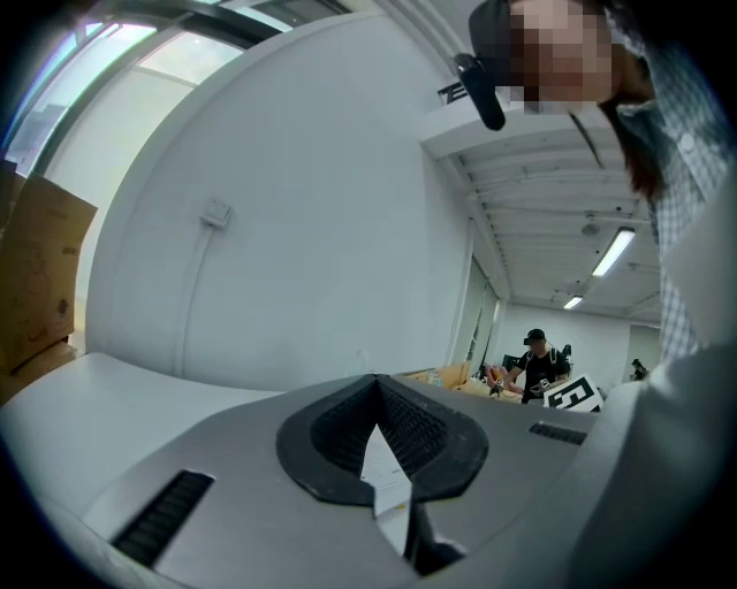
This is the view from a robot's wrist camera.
Query: Where along the depth axis is the point at (457, 250), counting from the camera? Write numbers in words.
Result: One hundred sixty centimetres
Query: the point at (508, 289) or the point at (261, 180) nearer to camera
Result: The point at (261, 180)
Query: How much deeper does the point at (472, 234) sit in the image than the point at (303, 320)? Write numbers in words.
Result: One hundred eighteen centimetres
